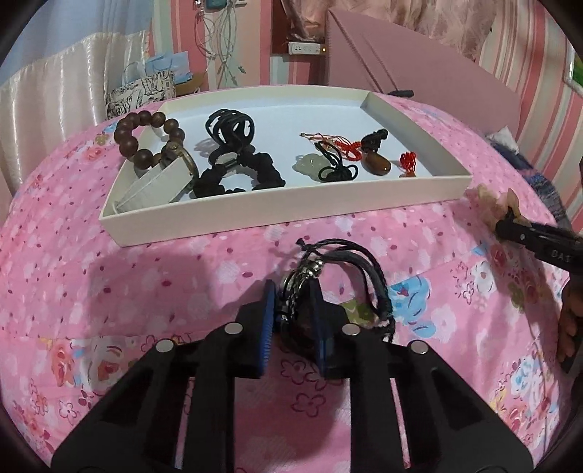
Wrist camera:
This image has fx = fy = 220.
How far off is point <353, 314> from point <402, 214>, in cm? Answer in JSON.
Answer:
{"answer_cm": 10.1}
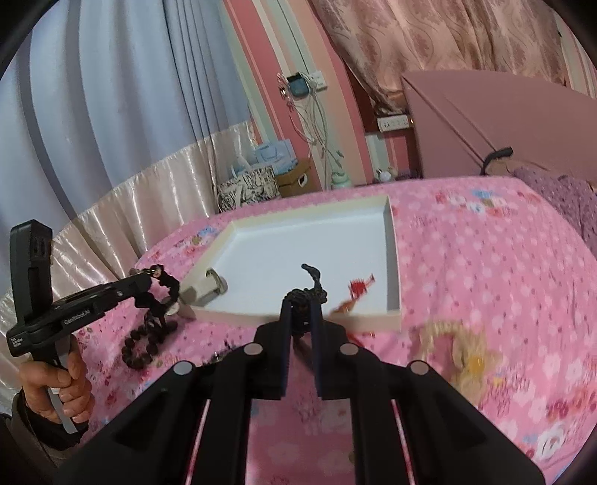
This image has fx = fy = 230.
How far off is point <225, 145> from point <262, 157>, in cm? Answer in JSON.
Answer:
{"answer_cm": 21.6}
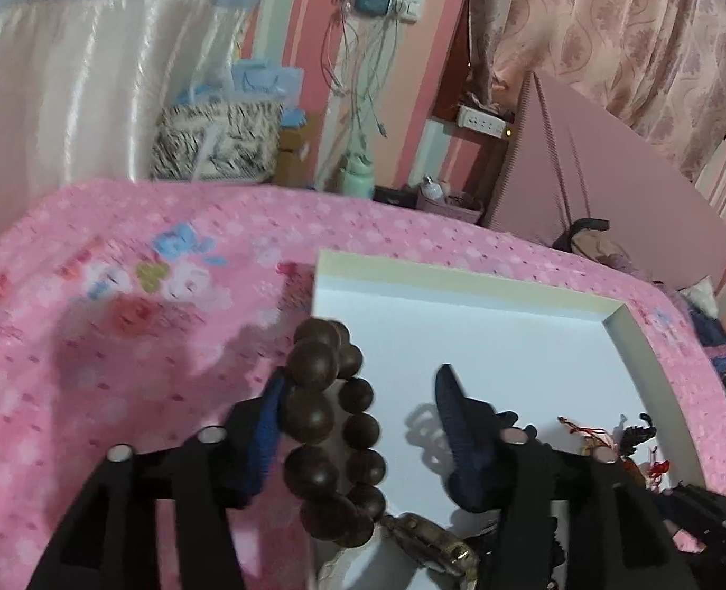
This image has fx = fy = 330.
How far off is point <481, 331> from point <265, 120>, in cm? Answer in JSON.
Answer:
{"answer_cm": 48.8}
